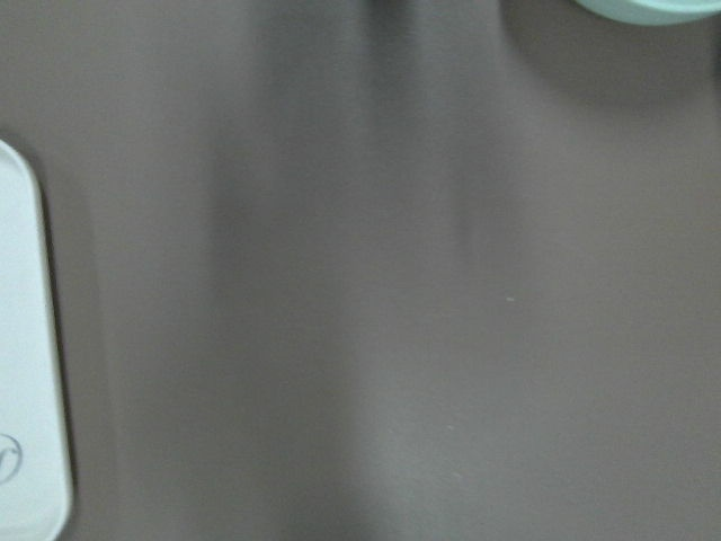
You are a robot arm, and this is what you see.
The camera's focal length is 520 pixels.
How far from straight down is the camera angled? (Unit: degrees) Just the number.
1
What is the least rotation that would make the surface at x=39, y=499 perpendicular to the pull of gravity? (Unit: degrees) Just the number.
0
